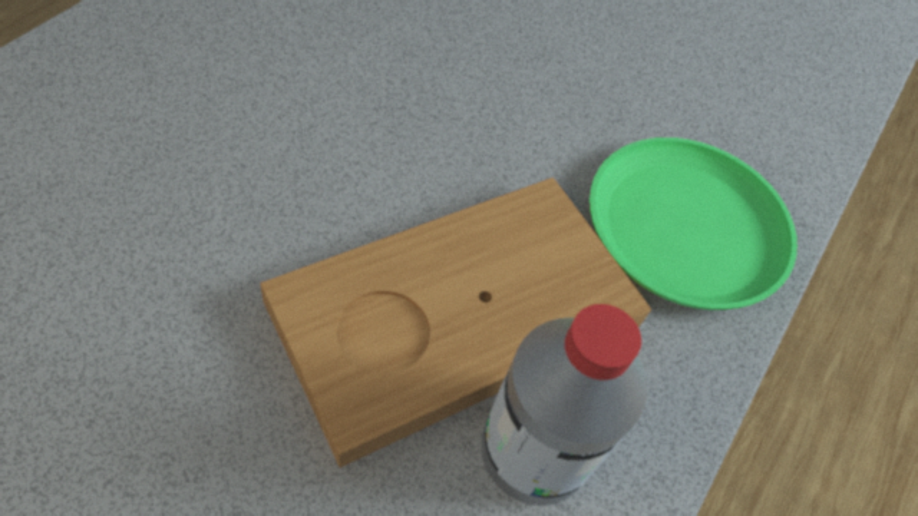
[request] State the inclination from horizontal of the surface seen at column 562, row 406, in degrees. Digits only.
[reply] 56
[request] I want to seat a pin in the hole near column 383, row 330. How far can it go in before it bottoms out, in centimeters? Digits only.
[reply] 0.4
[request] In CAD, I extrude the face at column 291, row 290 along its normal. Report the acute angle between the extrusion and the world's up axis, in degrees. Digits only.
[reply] 0
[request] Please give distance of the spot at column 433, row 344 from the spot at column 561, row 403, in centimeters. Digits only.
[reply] 12.2
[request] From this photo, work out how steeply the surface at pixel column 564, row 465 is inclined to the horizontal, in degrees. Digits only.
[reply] 90
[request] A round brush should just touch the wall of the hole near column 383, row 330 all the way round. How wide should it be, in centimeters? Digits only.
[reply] 5.4
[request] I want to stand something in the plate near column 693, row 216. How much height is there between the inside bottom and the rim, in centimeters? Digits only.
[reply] 1.3
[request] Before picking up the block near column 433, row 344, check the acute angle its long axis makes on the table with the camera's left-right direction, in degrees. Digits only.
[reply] 29
